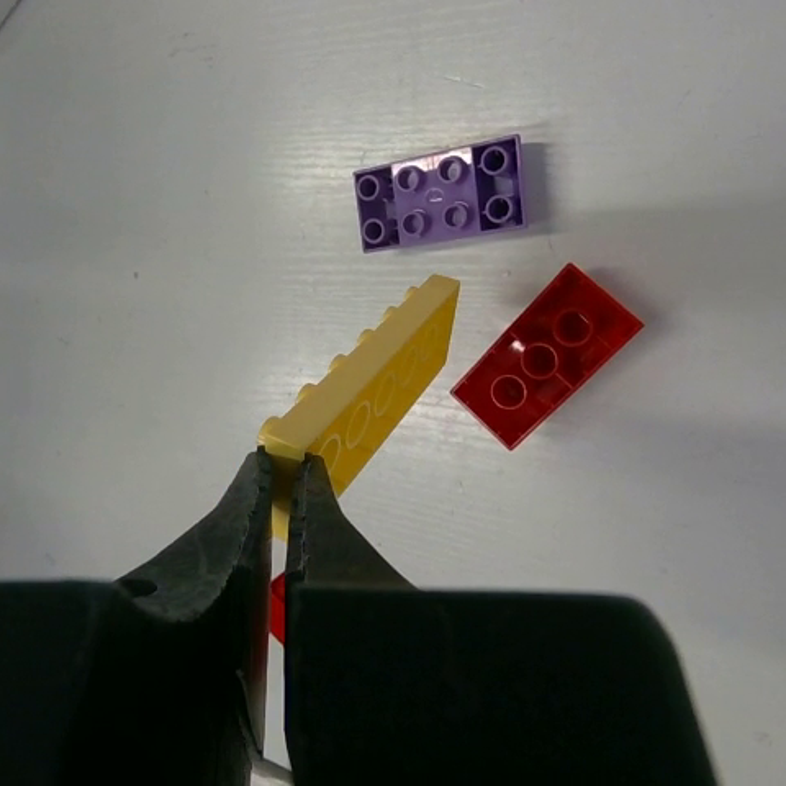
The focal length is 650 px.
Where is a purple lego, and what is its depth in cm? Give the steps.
Location: (449, 195)
Edge pixels: (359, 210), (521, 180)
Size in the image = sqrt((521 - 359)^2 + (210 - 180)^2) = 165 px
Actual size ≈ 6.1 cm
Distance from the camera = focal length * actual size / size in the image = 650 * 6.1 / 165 = 24.0 cm
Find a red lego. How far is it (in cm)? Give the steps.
Location: (577, 326)
Edge pixels: (483, 424), (606, 293)
Size in the image = sqrt((606 - 483)^2 + (424 - 293)^2) = 180 px
Actual size ≈ 6.3 cm
Distance from the camera = focal length * actual size / size in the image = 650 * 6.3 / 180 = 22.8 cm
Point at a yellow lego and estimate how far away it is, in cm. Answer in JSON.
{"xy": [343, 416], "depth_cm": 15.3}
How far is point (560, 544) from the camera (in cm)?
25.7
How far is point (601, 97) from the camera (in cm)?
21.5
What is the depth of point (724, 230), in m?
0.206
